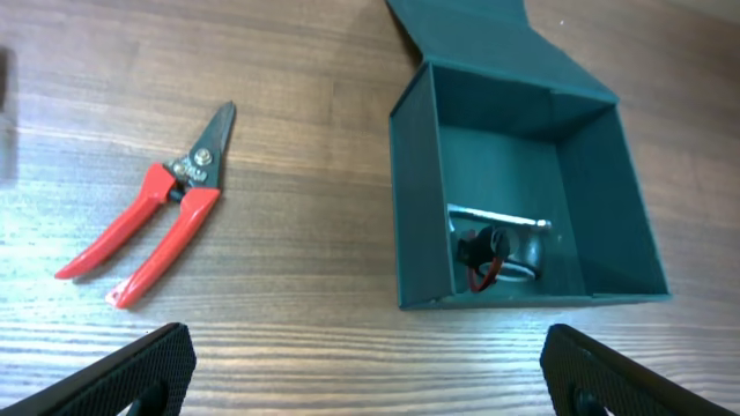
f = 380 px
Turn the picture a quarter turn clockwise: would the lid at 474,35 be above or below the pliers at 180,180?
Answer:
below
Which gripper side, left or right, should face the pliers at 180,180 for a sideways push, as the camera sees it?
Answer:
left
